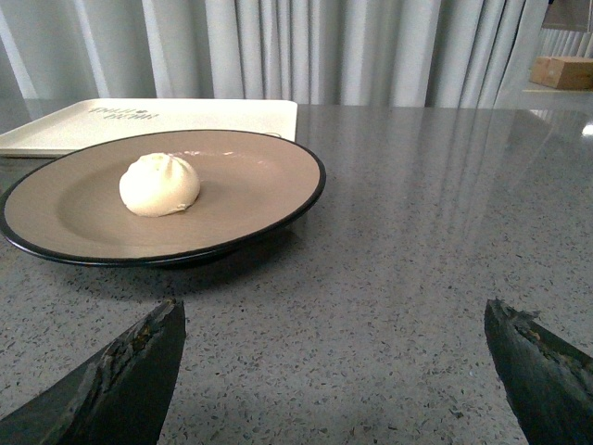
<question>Confirm or deny: the bun is wider than 4 cm.</question>
<answer>yes</answer>
<question>distance from the tray at pixel (213, 116) to the bun at pixel (159, 184) in centimeters?</question>
<answer>The distance is about 35.5 cm.</answer>
<question>Figure out whether the tray or the plate is nearer the camera.</question>
<answer>The plate, I think.</answer>
